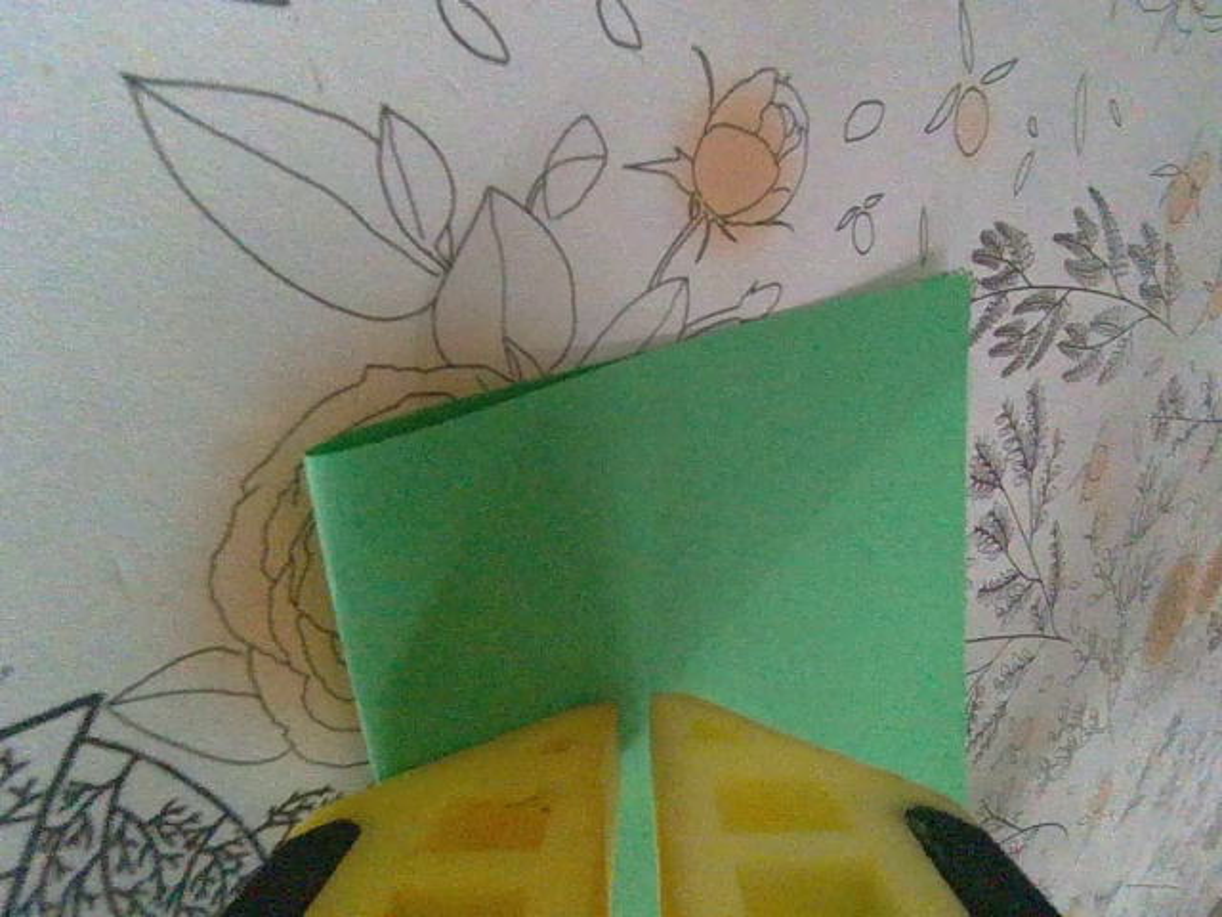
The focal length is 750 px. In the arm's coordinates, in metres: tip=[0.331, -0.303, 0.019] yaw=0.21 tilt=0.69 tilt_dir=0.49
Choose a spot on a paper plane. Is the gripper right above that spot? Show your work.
Paper plane: pixel (650, 516)
Going straight down, the gripper lands at: (622, 724)
Error right in the image ≈ 0.003 m
Error up in the image ≈ 0.028 m
Image right, in the arm's axes = (cos(yaw), sin(yaw)) = (cos(0.21), sin(0.21)) = (0.978, 0.208)
Image up, in the arm's axes = (-sin(yaw), cos(yaw)) = (-0.208, 0.978)
Move = error right · image right + error up · image up = 0.003 · (0.978, 0.208) + 0.028 · (-0.208, 0.978) = (-0.003, 0.028) m
Target = tip + move = (0.331, -0.303) + (-0.003, 0.028) = (0.328, -0.275) m
Length of the move = √((-0.003)² + 0.028²) = 0.028 m
Lined up (within 0.02 m)? 0.028 ≥ 0.02, so no
